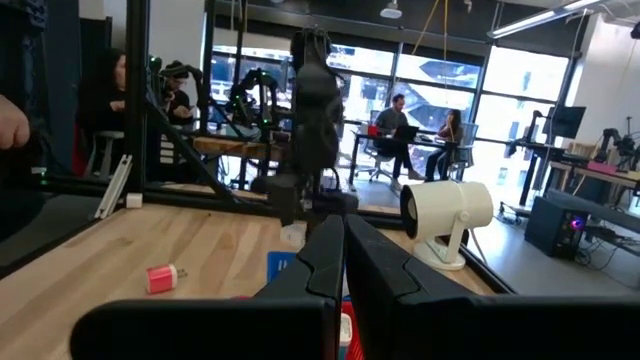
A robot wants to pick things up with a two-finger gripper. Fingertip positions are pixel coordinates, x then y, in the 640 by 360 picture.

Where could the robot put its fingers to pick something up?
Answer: [[141, 286], [180, 282]]

